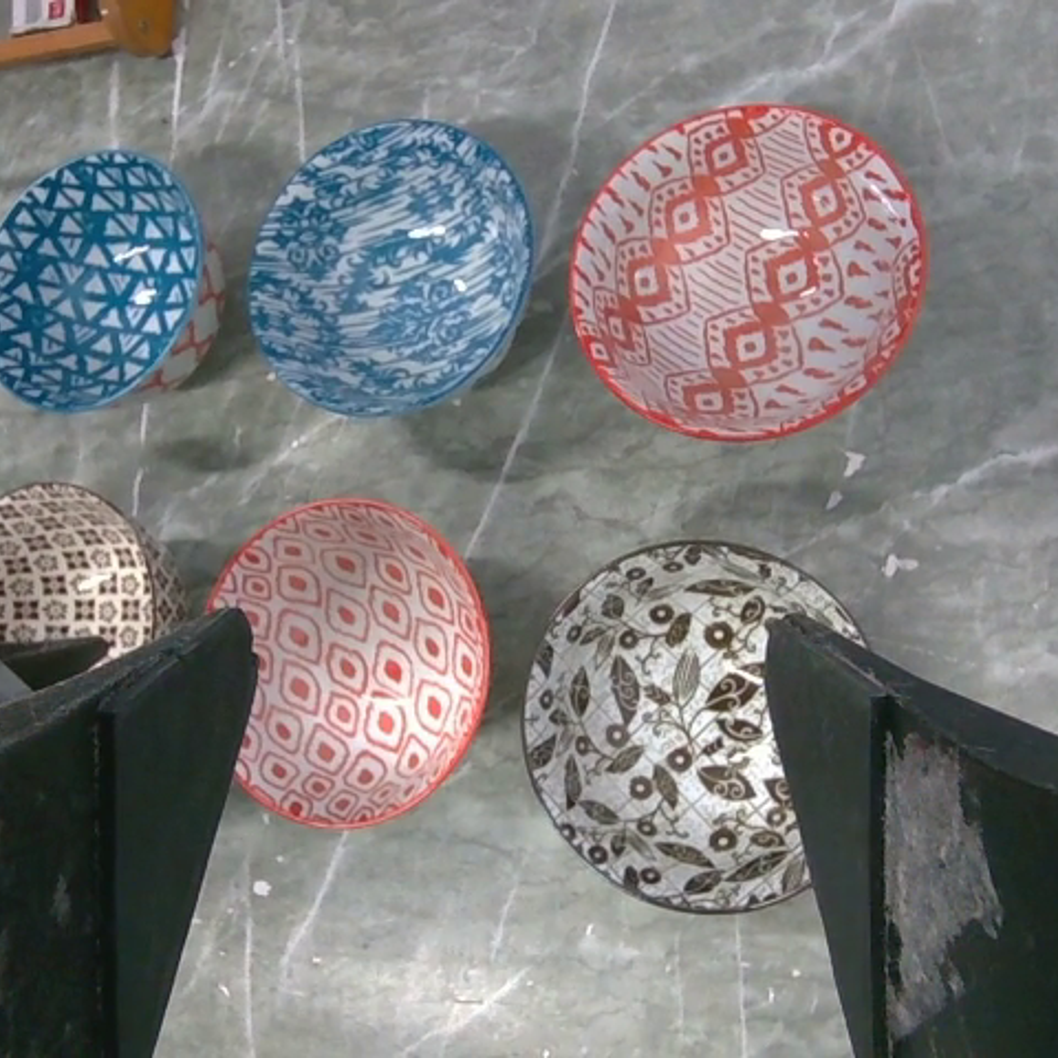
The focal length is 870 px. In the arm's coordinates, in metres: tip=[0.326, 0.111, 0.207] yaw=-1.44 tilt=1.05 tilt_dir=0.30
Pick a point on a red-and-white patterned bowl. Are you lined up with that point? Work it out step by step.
Red-and-white patterned bowl: pixel (748, 276)
Going straight down, the gripper lands at: (671, 637)
Gap right in the image ≈ 0.032 m
Gap up in the image ≈ 0.140 m
Image right, in the arm's axes = (cos(yaw), sin(yaw)) = (cos(-1.44), sin(-1.44)) = (0.130, -0.991)
Image up, in the arm's axes = (-sin(yaw), cos(yaw)) = (0.991, 0.130)
Move = gap right * image right + gap up * image up = 0.032 * (0.130, -0.991) + 0.140 * (0.991, 0.130) = (0.143, -0.014) m
Goal = tip + move = (0.326, 0.111) + (0.143, -0.014) = (0.469, 0.097) m
Length of the move = sqrt(0.143^2 + (-0.014)^2) = 0.144 m
Lined up (within 0.02 m)? 0.144 >= 0.02, so no
